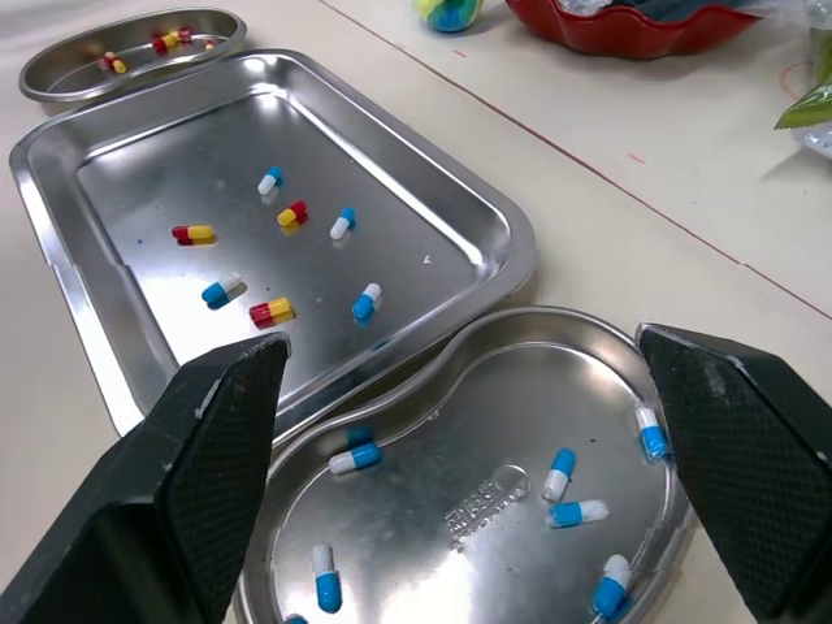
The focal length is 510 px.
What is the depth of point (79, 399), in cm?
22.4
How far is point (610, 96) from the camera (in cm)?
36.0
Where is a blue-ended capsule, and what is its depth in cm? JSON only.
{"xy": [328, 584], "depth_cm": 16.9}
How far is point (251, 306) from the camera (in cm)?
25.7
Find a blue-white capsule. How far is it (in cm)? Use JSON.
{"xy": [362, 455], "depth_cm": 19.5}
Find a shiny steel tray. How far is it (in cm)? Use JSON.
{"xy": [143, 163], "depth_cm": 34.0}
